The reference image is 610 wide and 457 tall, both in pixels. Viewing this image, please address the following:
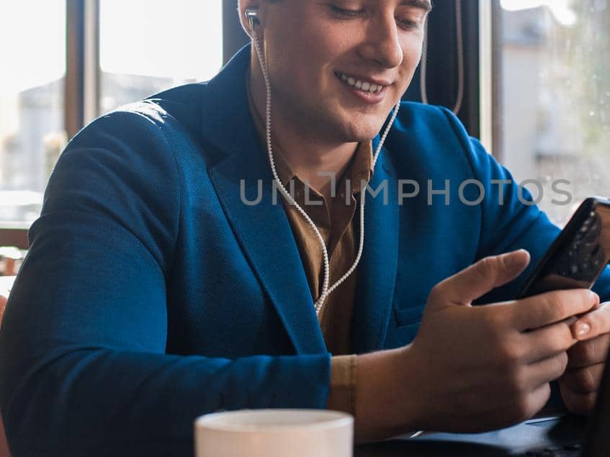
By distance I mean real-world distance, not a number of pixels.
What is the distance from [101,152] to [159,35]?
2.32 m

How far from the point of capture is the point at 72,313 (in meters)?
1.04

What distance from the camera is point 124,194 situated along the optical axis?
48.1 inches

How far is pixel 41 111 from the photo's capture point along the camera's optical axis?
4112 millimetres

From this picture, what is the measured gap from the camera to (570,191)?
7.02ft

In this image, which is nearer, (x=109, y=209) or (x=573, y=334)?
(x=573, y=334)

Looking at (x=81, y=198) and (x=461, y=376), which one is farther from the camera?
(x=81, y=198)

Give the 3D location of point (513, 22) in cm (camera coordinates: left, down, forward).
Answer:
(-46, -45, 227)

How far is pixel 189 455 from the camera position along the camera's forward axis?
90cm

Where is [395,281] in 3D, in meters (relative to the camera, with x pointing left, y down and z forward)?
(-0.13, 0.07, 1.48)

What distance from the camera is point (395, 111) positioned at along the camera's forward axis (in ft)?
5.46

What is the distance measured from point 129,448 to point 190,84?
74 centimetres

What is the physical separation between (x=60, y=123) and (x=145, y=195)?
112 inches

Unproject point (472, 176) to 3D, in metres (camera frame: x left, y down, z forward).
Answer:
(-0.26, -0.08, 1.64)

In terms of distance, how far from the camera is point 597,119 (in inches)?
81.7

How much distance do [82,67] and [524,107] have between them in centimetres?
196

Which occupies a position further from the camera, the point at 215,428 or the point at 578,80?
the point at 578,80

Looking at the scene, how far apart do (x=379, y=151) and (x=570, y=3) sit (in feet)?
2.55

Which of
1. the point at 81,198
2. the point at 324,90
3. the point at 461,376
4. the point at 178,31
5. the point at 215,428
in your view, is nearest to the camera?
the point at 215,428

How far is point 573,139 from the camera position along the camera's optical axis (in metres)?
2.13

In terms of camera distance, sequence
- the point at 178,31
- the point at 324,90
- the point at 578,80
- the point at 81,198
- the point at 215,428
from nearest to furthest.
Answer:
the point at 215,428, the point at 81,198, the point at 324,90, the point at 578,80, the point at 178,31

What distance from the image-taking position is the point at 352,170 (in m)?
1.55

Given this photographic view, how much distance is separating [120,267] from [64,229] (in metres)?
0.07
